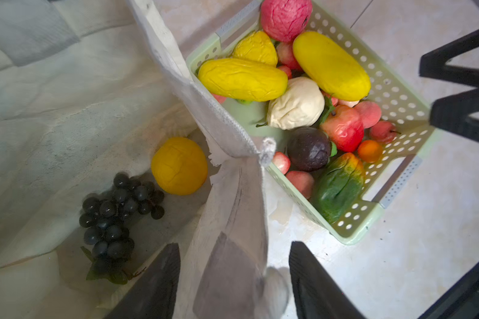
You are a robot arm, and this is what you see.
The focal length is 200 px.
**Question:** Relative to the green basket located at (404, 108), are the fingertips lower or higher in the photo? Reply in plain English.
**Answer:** The fingertips are lower in the photo.

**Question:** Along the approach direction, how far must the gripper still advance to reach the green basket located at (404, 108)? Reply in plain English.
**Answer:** Along the gripper's pointing direction, the green basket located at (404, 108) lies ahead of the fingertips by 21.6 cm.

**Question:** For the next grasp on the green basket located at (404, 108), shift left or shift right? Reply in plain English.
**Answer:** Aligning the TCP with the green basket located at (404, 108) requires a shift to the right.

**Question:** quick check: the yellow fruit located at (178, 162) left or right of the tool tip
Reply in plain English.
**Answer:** To reach the yellow fruit located at (178, 162), the hand has to go left.

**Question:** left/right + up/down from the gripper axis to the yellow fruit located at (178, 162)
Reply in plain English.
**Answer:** In the gripper's own frame, pointing the fingers straight at the yellow fruit located at (178, 162) calls for a shift of 6.6 cm left and 5.1 cm down.

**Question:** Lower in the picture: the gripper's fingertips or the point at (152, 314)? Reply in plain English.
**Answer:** In the picture, the point at (152, 314) appears lower than the gripper's fingertips.

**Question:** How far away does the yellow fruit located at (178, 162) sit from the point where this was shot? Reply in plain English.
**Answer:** Judging by eye, the yellow fruit located at (178, 162) is 25.5 cm from the camera.

